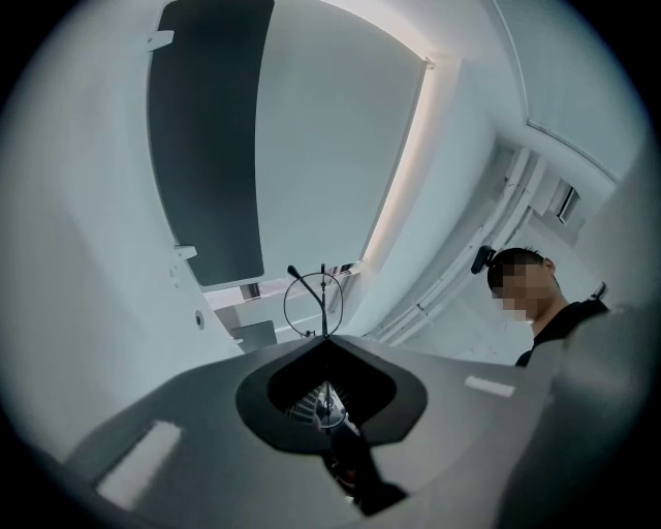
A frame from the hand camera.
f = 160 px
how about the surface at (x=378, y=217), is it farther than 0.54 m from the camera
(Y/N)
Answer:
Y
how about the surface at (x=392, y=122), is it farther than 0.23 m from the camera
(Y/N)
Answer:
Y
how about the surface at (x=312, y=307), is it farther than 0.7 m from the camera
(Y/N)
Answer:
Y
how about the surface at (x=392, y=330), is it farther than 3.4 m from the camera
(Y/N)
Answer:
N
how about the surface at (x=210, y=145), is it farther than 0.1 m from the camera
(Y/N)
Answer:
Y
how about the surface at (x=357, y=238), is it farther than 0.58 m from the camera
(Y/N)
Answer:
Y
